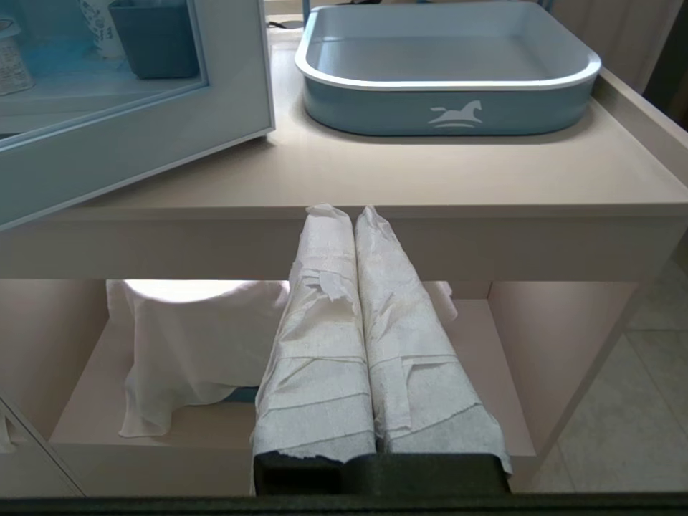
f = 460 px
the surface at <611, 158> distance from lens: 49cm
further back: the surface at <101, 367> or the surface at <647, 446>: the surface at <647, 446>
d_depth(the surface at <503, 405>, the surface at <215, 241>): 38cm
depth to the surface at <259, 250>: 46cm
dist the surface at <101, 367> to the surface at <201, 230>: 59cm
